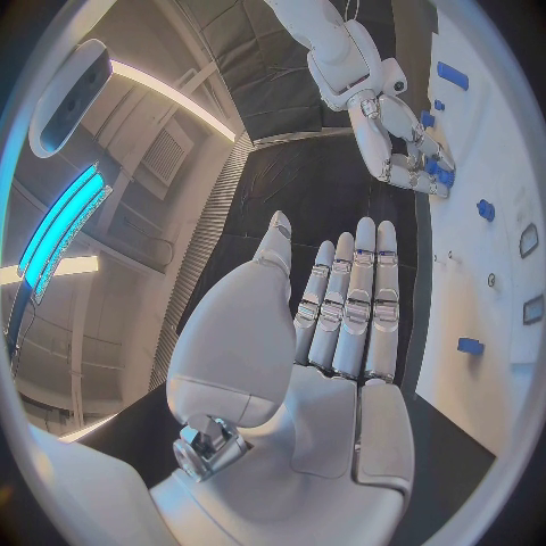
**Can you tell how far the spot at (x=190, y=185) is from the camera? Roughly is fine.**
164 centimetres, roughly.

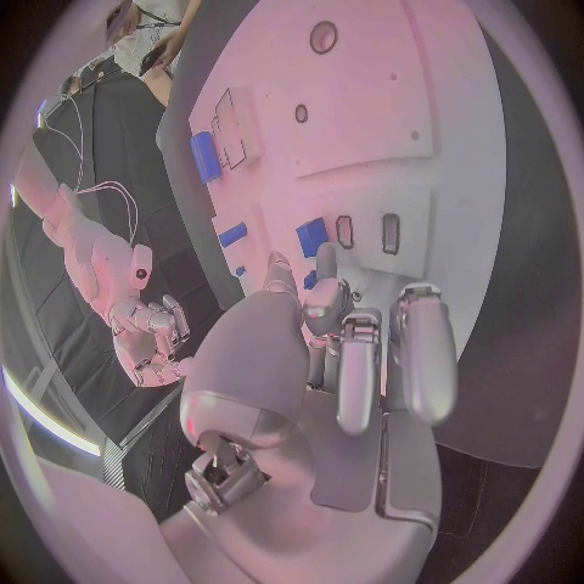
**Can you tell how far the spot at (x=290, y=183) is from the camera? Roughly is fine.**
15 centimetres, roughly.

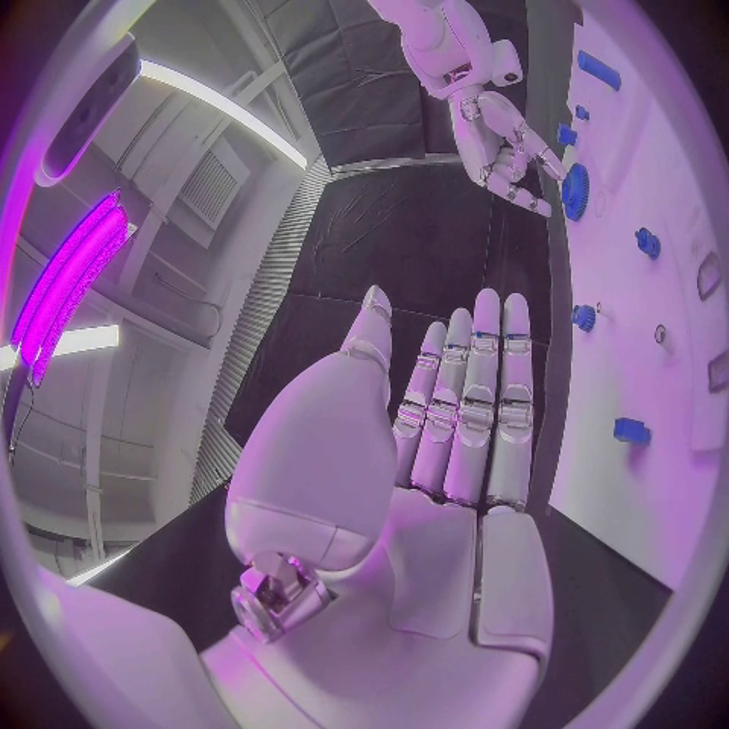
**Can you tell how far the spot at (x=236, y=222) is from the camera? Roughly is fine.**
153 centimetres, roughly.

